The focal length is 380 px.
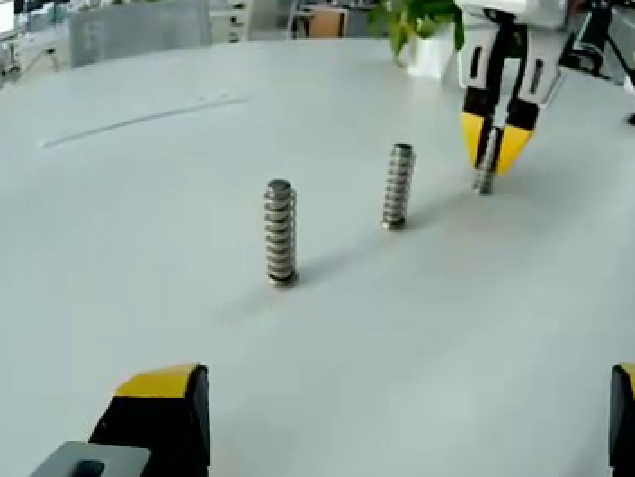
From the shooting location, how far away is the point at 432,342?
172mm

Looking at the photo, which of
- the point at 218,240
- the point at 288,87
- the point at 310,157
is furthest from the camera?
the point at 288,87

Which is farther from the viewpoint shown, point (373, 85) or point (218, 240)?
point (373, 85)

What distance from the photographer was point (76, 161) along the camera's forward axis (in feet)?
1.09

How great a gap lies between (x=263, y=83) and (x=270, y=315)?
48.9cm

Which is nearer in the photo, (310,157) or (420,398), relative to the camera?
(420,398)

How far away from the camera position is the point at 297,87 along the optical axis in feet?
1.85

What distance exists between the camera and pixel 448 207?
27.6cm

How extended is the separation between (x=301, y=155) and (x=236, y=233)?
13.0cm

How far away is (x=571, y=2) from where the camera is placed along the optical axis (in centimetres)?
18.8

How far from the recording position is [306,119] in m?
0.43

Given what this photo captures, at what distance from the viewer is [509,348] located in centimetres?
16.5

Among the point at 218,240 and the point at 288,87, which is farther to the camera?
the point at 288,87

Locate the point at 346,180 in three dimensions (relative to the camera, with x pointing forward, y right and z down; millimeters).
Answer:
(308, 23, -47)

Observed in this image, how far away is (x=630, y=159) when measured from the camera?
40.5 cm

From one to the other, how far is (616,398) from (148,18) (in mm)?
1200

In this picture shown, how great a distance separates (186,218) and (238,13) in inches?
122.44

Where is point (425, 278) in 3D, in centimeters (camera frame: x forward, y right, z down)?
(21.1, 6.1, 2.3)

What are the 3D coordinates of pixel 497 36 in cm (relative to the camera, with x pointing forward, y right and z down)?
(23.5, 13.0, -15.3)

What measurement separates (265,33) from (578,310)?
326.5 centimetres

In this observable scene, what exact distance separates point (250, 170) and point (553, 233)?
0.825 ft

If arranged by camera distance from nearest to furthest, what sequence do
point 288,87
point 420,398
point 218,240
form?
point 420,398 < point 218,240 < point 288,87

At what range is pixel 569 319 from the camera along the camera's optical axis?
6.97 inches
